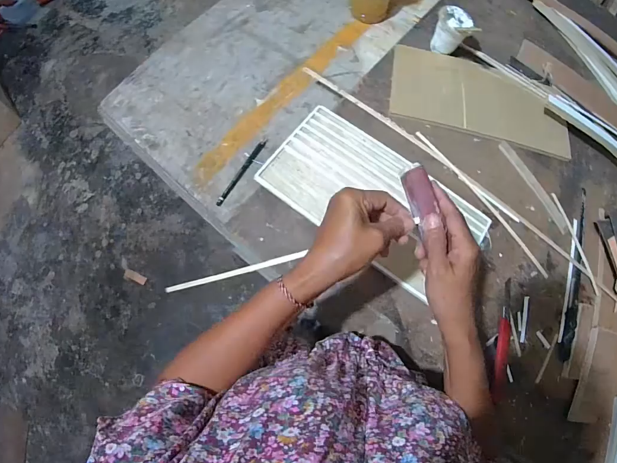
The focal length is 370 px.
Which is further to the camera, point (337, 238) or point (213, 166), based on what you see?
point (213, 166)

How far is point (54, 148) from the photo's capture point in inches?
65.84

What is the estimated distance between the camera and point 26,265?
149.4cm

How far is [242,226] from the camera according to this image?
0.536 metres

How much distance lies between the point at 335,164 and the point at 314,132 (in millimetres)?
67

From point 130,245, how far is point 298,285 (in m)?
1.409

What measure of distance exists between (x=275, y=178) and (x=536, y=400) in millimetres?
551

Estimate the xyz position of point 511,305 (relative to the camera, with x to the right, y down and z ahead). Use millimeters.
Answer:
(314, 121, 494)

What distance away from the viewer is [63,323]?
1.409 metres

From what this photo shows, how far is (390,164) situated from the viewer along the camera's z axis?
55.1 centimetres

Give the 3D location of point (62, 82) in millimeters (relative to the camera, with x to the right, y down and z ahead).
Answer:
(-1571, -916, 1796)

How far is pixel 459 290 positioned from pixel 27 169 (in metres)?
2.253

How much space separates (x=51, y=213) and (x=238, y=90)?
149.6cm

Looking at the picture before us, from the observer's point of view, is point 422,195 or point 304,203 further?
point 304,203

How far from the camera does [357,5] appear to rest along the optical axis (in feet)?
2.252

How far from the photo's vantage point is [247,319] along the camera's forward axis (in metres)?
0.324

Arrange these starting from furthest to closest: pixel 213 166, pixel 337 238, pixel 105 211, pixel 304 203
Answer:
pixel 105 211 → pixel 213 166 → pixel 304 203 → pixel 337 238

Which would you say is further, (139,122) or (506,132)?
(139,122)

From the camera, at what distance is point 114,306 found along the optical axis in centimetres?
140.9

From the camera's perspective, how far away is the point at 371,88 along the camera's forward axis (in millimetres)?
607

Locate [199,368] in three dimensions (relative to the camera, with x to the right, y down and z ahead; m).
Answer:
(-0.104, 0.134, 0.326)

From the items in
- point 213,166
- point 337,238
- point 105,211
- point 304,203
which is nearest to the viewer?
point 337,238

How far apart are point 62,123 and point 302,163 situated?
1.919 m
